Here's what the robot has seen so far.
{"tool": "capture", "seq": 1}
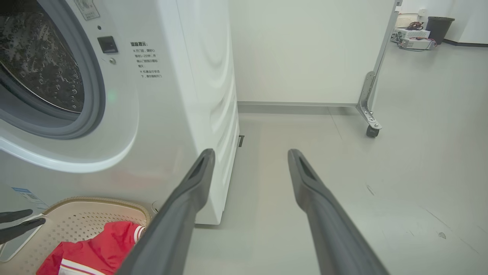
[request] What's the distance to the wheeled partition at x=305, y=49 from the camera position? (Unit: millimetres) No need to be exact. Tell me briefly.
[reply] Looks like 755 mm.
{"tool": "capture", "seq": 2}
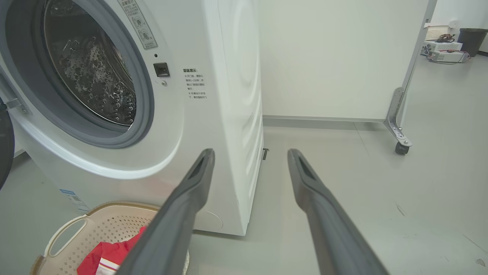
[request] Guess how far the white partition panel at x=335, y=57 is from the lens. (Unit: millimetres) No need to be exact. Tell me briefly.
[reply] Looks like 745 mm.
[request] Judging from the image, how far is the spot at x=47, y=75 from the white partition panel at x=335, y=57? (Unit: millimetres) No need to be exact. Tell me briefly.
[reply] Estimated: 910 mm.
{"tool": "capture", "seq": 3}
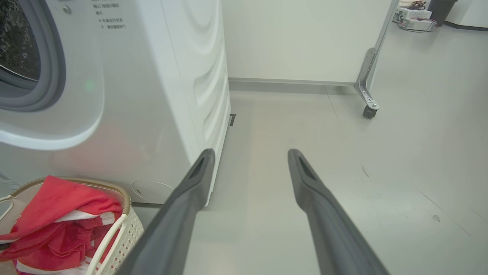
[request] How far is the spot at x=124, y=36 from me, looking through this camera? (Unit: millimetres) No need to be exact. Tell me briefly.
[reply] Roughly 203 mm.
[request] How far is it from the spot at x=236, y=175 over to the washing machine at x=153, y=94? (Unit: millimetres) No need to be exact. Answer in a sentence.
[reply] I'd say 368 mm.
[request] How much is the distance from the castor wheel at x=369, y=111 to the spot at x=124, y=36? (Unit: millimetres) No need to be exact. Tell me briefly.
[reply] Close to 813 mm.
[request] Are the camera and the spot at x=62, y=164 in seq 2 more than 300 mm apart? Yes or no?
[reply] yes
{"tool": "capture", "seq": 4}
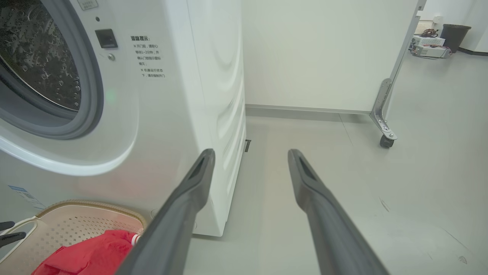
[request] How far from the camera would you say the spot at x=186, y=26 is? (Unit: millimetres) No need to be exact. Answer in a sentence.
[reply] Its depth is about 220 mm.
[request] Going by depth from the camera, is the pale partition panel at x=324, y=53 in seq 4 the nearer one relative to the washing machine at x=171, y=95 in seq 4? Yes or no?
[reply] no
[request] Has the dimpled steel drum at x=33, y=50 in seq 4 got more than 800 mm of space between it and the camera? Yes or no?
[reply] no
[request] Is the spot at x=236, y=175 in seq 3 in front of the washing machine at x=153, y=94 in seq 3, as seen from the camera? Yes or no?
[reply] no
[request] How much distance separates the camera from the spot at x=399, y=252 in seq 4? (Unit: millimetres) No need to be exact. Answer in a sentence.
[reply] It's 428 mm away.
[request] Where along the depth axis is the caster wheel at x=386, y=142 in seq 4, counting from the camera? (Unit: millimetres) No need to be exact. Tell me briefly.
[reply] Roughly 705 mm.
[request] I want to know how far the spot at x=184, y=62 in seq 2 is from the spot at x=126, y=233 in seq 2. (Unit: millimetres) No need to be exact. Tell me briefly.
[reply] Somewhere around 515 mm.
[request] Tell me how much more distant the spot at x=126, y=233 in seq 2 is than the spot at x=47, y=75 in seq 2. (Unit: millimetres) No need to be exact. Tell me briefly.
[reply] Estimated 126 mm.
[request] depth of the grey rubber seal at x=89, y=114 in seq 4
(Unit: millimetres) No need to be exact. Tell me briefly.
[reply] About 290 mm from the camera.
